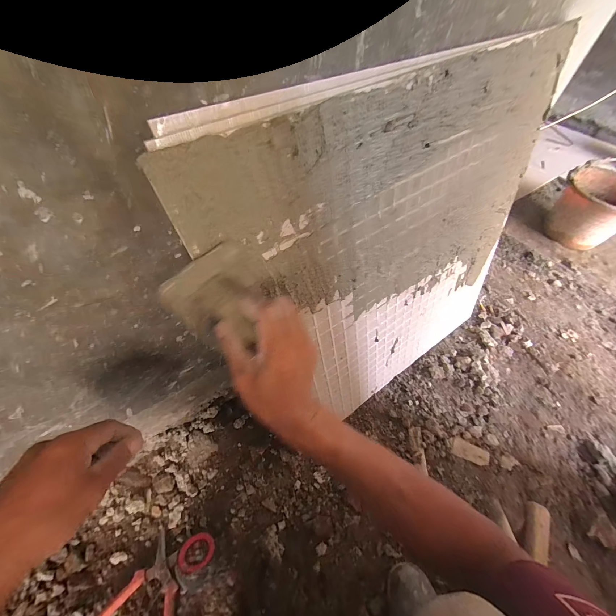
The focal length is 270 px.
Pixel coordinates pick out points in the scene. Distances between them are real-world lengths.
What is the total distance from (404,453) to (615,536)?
0.42 metres

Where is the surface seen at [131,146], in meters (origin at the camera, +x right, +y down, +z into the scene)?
(-0.128, -0.116, 0.197)

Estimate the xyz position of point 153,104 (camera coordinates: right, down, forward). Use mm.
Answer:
(-107, -140, 188)

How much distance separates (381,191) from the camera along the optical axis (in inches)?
12.86

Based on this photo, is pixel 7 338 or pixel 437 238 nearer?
pixel 7 338

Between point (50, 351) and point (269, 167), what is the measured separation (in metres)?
0.28

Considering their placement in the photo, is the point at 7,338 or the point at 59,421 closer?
the point at 7,338

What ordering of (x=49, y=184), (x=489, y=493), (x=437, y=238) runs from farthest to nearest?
(x=489, y=493) → (x=437, y=238) → (x=49, y=184)

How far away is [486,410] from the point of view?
64.2cm

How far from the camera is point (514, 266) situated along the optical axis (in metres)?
0.97

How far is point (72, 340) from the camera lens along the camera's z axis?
274 millimetres

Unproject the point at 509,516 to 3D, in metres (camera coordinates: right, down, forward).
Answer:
(0.383, 0.396, 0.518)

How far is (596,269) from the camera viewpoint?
3.406ft

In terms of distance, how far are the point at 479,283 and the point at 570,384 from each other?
0.33 meters

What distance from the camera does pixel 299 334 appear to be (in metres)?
0.26

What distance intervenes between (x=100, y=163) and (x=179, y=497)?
602mm

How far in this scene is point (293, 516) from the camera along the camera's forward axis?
21.36 inches

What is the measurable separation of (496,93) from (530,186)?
1.35 m

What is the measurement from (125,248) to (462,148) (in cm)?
43.4

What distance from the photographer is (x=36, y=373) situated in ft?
0.91

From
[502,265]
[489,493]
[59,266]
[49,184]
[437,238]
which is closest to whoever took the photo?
[49,184]

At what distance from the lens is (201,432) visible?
22.82 inches

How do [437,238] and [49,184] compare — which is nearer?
[49,184]
